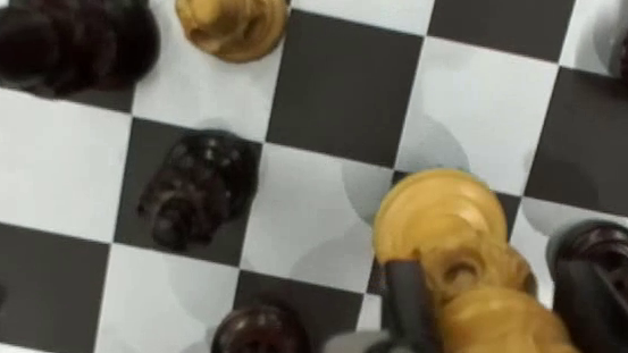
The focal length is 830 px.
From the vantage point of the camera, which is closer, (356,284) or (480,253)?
(480,253)

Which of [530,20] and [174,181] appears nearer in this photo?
[174,181]

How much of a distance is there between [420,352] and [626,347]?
0.112ft

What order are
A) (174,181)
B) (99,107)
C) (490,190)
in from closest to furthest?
(174,181), (490,190), (99,107)

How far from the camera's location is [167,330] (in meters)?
0.259

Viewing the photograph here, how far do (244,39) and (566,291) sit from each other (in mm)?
92

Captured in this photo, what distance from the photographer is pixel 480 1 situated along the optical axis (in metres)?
0.237

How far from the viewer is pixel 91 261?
0.256m

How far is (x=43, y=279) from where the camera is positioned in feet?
0.844

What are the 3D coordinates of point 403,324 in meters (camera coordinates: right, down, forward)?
(0.015, 0.025, 0.137)

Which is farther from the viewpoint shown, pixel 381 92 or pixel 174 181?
pixel 381 92

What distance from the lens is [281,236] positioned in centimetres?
25.2

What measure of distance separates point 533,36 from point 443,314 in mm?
117

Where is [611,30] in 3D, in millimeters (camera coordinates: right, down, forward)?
(85, -41, 236)

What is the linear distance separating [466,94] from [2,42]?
0.426 feet

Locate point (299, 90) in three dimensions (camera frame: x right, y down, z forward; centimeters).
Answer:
(-0.4, -2.5, 24.3)

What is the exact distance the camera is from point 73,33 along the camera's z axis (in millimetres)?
187

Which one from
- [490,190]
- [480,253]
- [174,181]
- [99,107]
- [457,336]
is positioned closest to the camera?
[457,336]

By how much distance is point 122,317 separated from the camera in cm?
25.9

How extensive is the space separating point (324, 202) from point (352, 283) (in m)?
0.027

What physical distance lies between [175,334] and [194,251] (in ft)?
0.091

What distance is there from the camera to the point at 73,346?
26.1 centimetres

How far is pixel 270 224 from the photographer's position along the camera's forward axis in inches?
9.89
